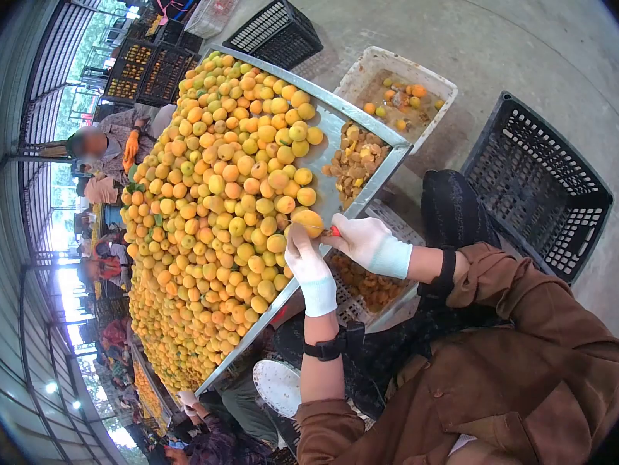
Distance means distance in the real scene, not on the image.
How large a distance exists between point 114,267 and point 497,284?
83.90 inches

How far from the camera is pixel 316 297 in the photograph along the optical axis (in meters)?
0.34

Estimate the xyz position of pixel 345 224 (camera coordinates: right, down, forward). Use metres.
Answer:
(0.054, -0.011, 0.359)

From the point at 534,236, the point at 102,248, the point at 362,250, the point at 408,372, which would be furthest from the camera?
the point at 102,248

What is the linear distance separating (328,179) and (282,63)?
2.978 ft

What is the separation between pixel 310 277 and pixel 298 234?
6.6 centimetres

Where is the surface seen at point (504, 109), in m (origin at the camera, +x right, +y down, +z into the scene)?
(0.532, -0.325, 0.413)

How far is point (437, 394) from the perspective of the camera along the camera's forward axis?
0.23 m

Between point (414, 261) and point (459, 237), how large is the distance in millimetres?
92

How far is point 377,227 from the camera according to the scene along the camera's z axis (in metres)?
0.36

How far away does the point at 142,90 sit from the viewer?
3.425 ft

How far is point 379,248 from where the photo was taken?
1.142 feet

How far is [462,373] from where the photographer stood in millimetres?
235

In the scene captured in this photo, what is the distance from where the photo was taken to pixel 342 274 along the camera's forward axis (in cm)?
92.7

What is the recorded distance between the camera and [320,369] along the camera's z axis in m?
0.35

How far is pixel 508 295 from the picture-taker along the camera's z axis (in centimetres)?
25.5

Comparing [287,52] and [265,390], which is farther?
[287,52]

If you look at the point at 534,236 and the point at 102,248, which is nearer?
the point at 534,236

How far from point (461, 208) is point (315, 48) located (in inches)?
41.67

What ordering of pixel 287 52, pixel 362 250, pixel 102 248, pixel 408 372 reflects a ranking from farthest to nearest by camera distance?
pixel 102 248
pixel 287 52
pixel 408 372
pixel 362 250

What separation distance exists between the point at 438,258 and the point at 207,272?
0.60 m

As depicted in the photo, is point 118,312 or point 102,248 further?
point 118,312

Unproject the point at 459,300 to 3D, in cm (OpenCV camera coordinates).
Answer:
(21.6, 10.1, 28.5)
